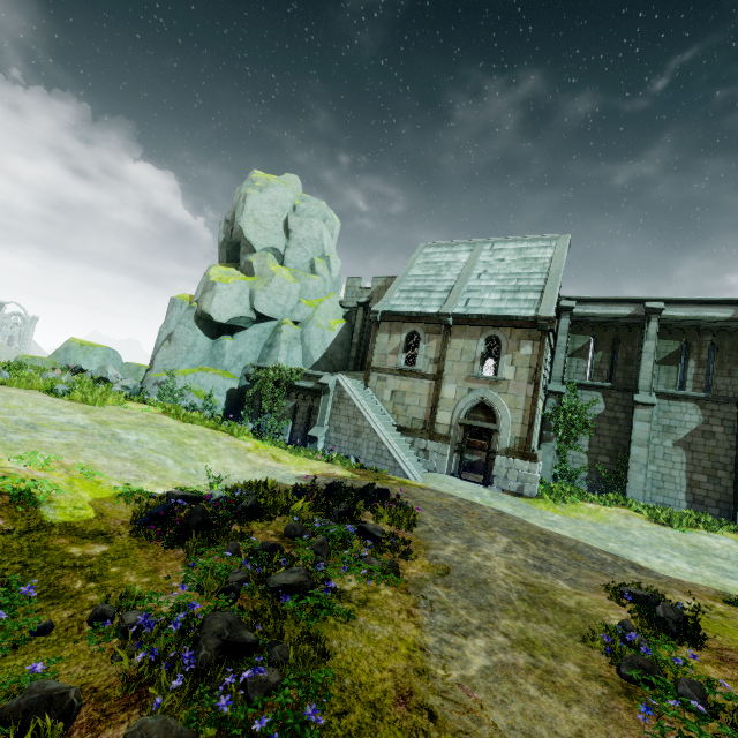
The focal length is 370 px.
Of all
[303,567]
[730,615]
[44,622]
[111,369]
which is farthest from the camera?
[111,369]

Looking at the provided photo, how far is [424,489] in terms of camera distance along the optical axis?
13.6 meters

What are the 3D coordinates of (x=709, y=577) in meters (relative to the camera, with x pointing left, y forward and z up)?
(-8.50, 9.20, -5.19)

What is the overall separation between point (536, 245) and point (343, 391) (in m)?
13.3

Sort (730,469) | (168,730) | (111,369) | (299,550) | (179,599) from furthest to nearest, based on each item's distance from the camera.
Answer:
(111,369)
(730,469)
(299,550)
(179,599)
(168,730)

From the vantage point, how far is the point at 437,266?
21453 mm

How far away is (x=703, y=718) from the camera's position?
371 centimetres

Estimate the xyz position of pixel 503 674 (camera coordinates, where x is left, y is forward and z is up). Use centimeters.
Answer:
(-152, 418, -345)

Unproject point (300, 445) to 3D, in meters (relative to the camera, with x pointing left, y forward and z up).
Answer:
(3.34, 17.98, -3.74)

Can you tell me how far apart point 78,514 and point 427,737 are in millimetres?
5653

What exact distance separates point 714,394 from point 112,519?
22115mm

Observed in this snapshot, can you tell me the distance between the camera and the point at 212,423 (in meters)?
13.9

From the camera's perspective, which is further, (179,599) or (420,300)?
(420,300)

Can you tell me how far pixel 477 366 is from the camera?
668 inches

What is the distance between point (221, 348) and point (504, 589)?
20.0 meters

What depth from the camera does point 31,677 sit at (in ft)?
9.91

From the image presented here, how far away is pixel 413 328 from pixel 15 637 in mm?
17000

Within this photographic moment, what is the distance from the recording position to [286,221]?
2689 cm

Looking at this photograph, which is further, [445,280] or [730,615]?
[445,280]

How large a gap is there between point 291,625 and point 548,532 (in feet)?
29.4

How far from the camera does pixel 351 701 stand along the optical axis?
3.42 metres

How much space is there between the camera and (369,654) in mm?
4105

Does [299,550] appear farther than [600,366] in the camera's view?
No
